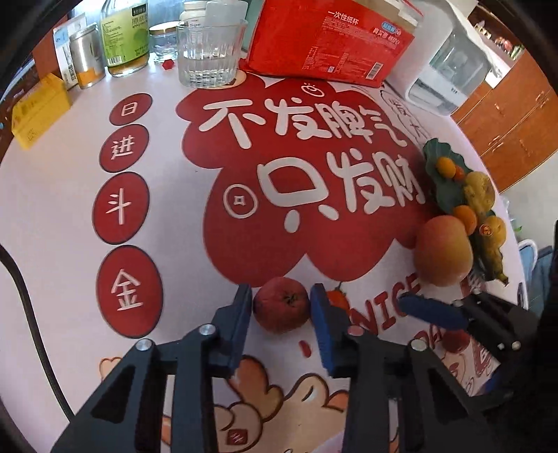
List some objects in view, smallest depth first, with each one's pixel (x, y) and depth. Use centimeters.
small orange fruit: [337, 298], 12.9 cm
peach: [443, 255], 13.9 cm
small orange fruit: [445, 166], 23.2 cm
green leaf-shaped plate: [449, 195], 23.4 cm

